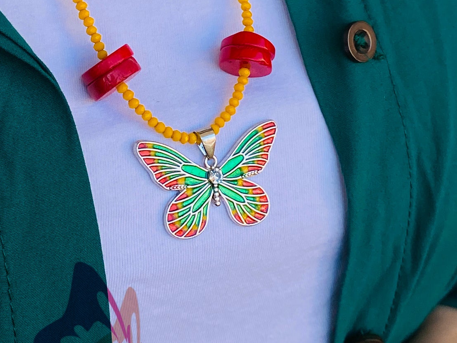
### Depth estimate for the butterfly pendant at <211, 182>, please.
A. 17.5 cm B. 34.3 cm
B

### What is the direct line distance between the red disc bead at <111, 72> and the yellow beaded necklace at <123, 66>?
0.5 cm

